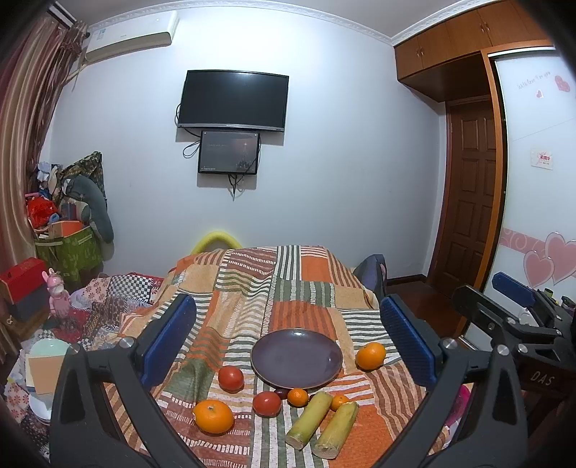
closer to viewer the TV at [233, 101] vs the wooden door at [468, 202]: The TV
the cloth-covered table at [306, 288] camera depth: 0.72 m
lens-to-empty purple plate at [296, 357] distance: 0.43 m
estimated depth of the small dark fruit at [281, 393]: 0.31 m
